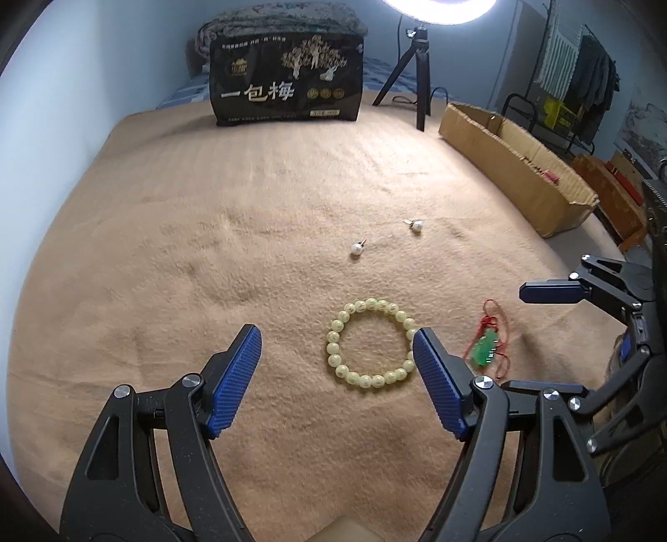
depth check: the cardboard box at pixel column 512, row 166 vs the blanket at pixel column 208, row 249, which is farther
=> The cardboard box is the farther one.
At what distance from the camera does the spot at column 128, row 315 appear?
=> It's roughly 5.6 inches from the lens.
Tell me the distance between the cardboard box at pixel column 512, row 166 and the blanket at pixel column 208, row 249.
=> Somewhere around 13.6 inches.
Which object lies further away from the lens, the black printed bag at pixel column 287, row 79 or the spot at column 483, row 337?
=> It's the black printed bag at pixel column 287, row 79.
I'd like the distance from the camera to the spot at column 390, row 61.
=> The camera is 50.8 inches from the spot at column 390, row 61.
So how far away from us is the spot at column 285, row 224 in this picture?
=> About 8.2 inches from the camera.
